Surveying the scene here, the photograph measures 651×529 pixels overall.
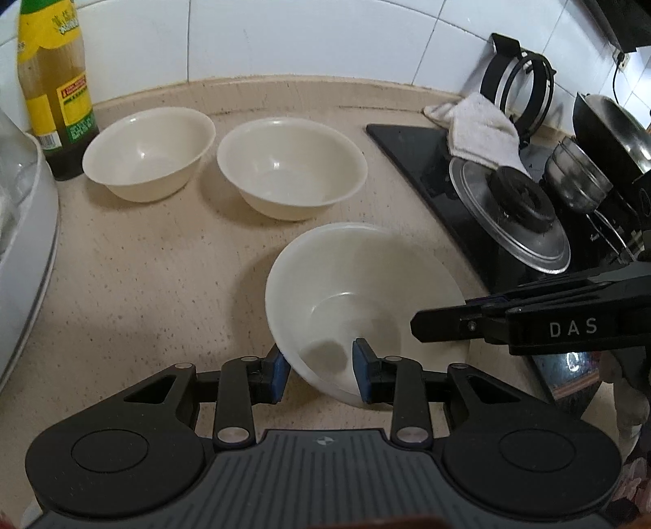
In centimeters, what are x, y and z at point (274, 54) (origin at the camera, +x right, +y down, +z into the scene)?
(-6.1, -26.2, 28.8)

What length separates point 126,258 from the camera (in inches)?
7.45

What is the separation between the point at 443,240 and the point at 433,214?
34 mm

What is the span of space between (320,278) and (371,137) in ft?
0.802

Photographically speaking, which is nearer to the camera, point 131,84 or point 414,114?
point 131,84

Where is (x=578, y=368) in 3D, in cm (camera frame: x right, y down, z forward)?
(25.0, 9.2, 21.1)

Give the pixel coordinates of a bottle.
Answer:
(53, 81)

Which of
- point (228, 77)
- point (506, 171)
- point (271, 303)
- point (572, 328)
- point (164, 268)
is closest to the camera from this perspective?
point (572, 328)

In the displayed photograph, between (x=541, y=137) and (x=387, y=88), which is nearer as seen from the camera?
(x=387, y=88)

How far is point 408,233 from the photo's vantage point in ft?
0.861

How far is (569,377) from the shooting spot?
0.669ft

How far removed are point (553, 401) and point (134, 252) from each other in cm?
36.1

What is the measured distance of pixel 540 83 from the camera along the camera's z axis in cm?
40.7

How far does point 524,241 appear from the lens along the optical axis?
0.280m

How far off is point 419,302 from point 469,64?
47.3 centimetres

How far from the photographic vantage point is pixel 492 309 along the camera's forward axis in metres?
0.124

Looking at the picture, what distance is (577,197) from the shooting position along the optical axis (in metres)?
0.339

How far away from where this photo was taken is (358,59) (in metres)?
0.334

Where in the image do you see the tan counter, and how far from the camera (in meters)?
(142, 285), 0.182 meters
